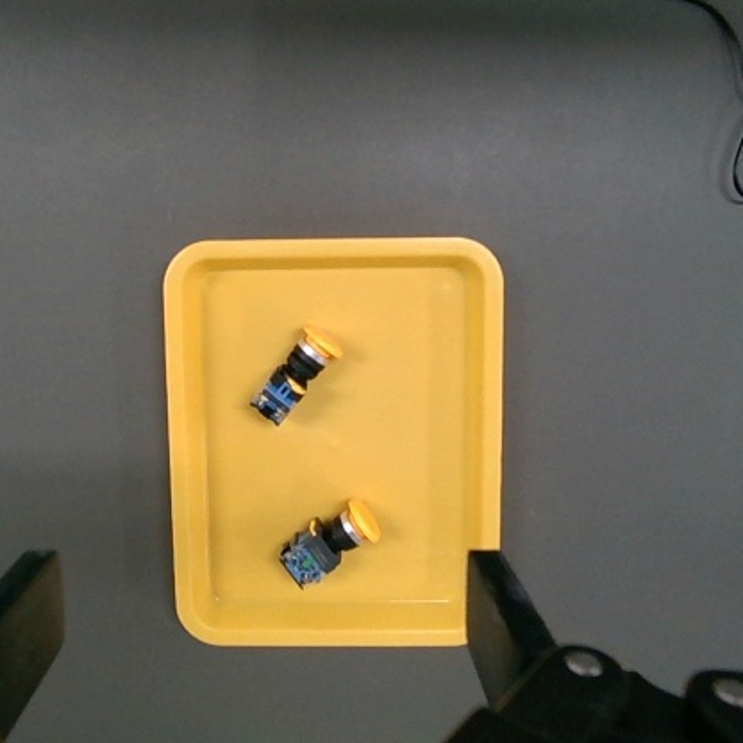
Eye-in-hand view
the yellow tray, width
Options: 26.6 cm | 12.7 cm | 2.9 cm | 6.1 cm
26.6 cm
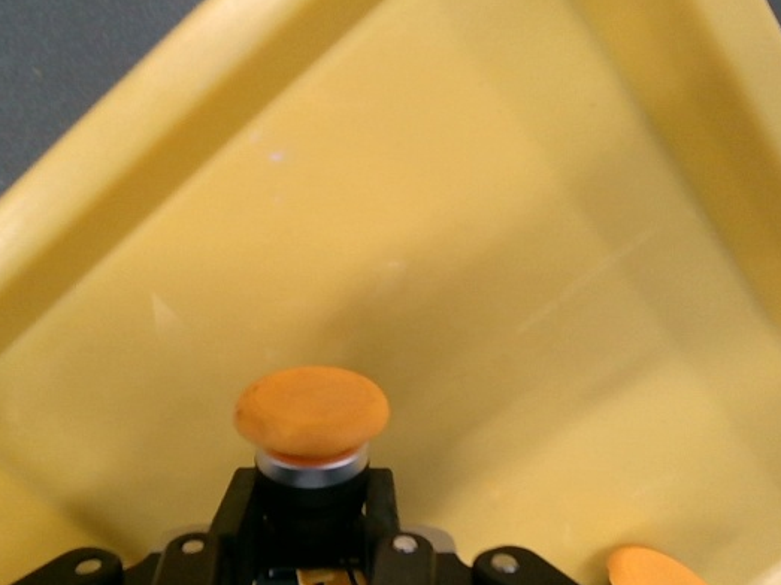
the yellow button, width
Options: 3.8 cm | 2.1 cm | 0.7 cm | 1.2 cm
3.8 cm
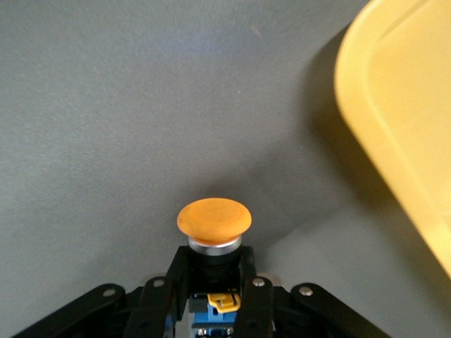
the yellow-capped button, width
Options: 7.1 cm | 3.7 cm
3.7 cm
